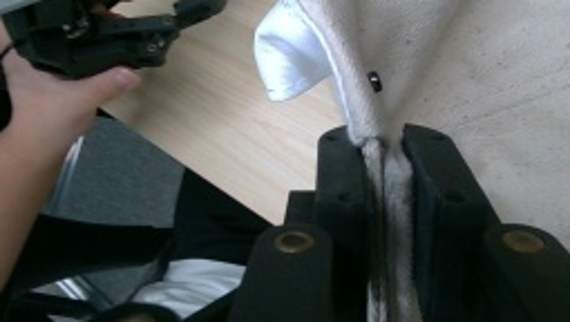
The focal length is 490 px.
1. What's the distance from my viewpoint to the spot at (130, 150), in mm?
Depth: 1325 mm.
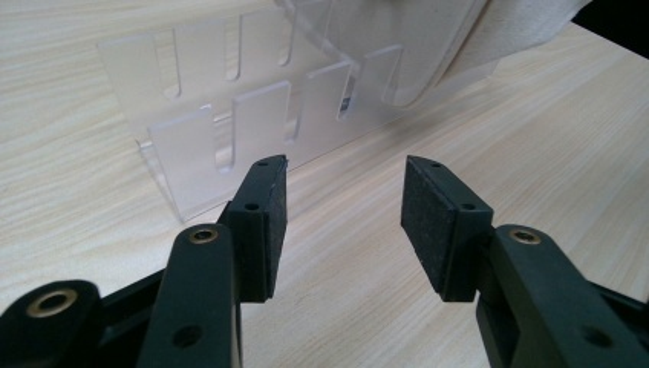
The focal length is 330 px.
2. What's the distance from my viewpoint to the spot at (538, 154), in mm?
Depth: 255 mm.
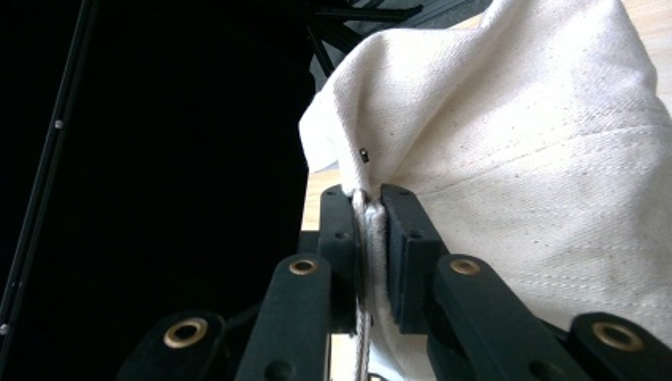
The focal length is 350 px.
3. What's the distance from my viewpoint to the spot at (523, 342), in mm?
Depth: 53 mm.
